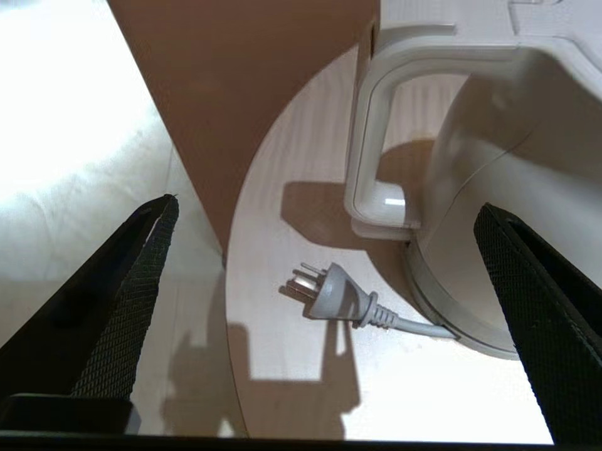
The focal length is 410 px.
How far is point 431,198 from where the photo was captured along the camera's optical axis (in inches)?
9.03

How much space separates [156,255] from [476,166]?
145 millimetres

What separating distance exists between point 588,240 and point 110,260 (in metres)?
0.182

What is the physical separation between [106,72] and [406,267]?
5.587ft

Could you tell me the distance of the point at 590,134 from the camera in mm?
146

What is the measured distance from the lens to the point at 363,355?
281mm

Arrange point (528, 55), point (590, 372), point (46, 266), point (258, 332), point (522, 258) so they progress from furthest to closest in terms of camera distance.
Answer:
point (46, 266)
point (258, 332)
point (528, 55)
point (522, 258)
point (590, 372)

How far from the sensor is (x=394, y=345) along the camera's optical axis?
0.284m

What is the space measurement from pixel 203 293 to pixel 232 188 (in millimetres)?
457

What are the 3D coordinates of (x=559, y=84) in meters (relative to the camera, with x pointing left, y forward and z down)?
(-0.089, 0.144, -0.049)

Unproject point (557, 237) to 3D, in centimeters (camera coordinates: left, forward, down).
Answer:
(-11.0, 17.8, 0.5)

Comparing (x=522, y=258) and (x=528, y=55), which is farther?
(x=528, y=55)

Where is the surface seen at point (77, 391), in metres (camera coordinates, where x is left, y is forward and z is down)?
(0.040, 0.072, 0.030)

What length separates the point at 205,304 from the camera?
3.730 ft

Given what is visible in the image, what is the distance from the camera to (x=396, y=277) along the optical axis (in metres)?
0.304

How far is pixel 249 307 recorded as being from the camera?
0.979ft

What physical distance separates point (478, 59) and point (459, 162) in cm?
5.7

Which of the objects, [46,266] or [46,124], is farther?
[46,124]

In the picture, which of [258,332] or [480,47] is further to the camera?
[258,332]

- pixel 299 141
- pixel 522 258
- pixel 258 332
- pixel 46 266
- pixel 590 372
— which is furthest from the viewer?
pixel 46 266

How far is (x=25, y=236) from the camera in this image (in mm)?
1269

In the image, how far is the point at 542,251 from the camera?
0.381 feet

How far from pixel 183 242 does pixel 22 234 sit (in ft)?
1.727
